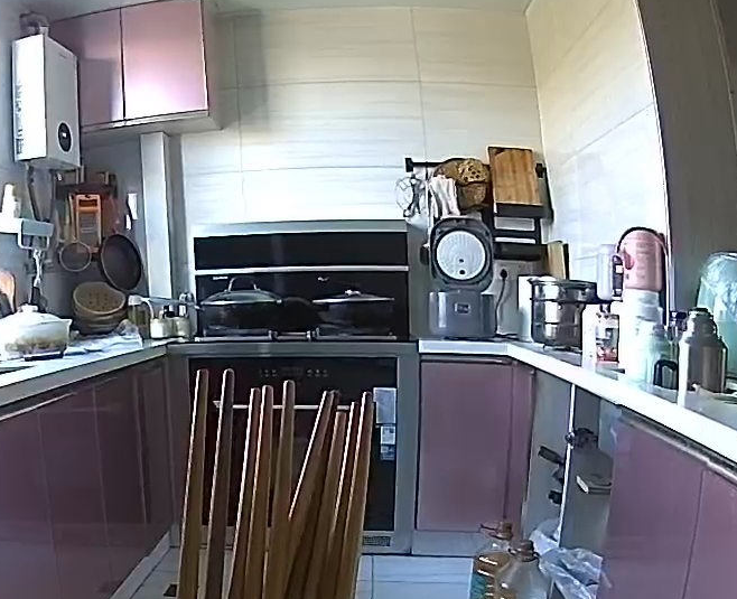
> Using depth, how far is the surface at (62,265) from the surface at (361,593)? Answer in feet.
approx. 5.8 ft
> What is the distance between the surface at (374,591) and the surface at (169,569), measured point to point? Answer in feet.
approx. 2.3 ft
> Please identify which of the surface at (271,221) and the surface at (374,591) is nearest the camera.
the surface at (374,591)
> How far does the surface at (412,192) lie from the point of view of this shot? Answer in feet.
approx. 9.6 ft
